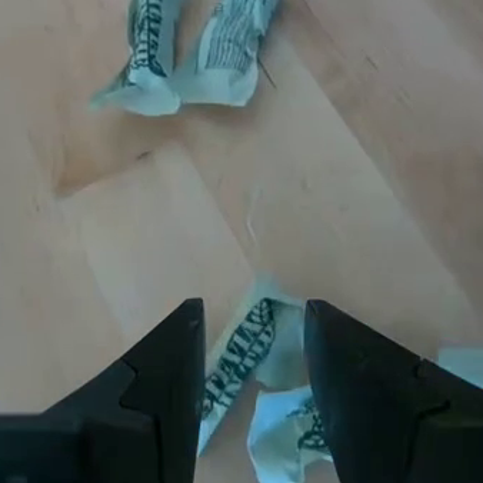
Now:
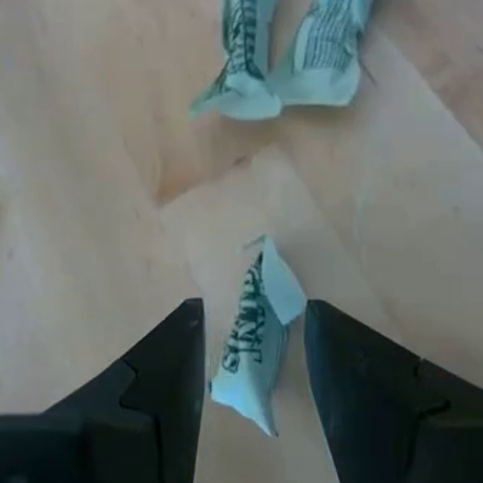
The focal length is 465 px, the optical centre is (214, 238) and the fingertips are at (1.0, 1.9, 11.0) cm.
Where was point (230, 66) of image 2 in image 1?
[133, 61]
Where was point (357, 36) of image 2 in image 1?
[259, 39]
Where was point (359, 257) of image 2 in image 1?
[252, 251]
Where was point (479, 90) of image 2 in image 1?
[366, 99]
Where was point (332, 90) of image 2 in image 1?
[230, 91]
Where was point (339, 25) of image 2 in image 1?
[241, 27]
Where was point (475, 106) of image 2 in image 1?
[362, 113]
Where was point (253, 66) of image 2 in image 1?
[156, 62]
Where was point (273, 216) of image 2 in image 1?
[174, 211]
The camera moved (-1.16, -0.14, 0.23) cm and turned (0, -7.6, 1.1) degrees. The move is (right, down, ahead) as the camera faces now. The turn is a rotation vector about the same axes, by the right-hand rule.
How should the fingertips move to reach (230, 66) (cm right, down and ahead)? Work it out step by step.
In image 1: (133, 61)
Lens distortion: small
Without the rotation = (133, 61) rotated by (0, 7.6, -1.1) degrees = (192, 65)
Disparity in x = 192 - 230 = -38 px
Pixels from centre = 192 - 214 = -22 px
Depth = (focal length * move right - pixels from centre * move ahead) / disparity = (465 * (-1.16) - (-22) * 0.23) / (-38) = (-539.4 - (-5.06)) / (-38) = -534.34 / (-38) = 14.1 cm
Right of the camera = (x - centre x) * depth / focal length = (230 - 214) * 14.1 / 465 = 0.5 cm
Down from the camera = (y - centre y) * depth / focal length = (66 - 238) * 14.1 / 465 = -5.2 cm
From the fingertips = (right, down, depth) - fingertips = (0.5, -5.2, 14.1) - (1.0, 1.9, 11.0) = (-0.5, -7.1, 3.1) cm
If I closed now, would that point be between the fingertips? no
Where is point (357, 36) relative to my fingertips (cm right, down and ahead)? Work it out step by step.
In image 1: (259, 39)
Lens distortion: small
Without the rotation = (259, 39) rotated by (0, 7.6, -1.1) degrees = (318, 33)
Disparity in x = 318 - 357 = -39 px
Pixels from centre = 318 - 214 = 104 px
Depth = (focal length * move right - pixels from centre * move ahead) / disparity = (465 * (-1.16) - 104 * 0.23) / (-39) = (-539.4 - 23.92) / (-39) = -563.32 / (-39) = 14.4 cm
Right of the camera = (x - centre x) * depth / focal length = (357 - 214) * 14.4 / 465 = 4.4 cm
Down from the camera = (y - centre y) * depth / focal length = (36 - 238) * 14.4 / 465 = -6.3 cm
From the fingertips = (right, down, depth) - fingertips = (4.4, -6.3, 14.4) - (1.0, 1.9, 11.0) = (3.4, -8.2, 3.4) cm
If I closed now, would that point be between the fingertips? no
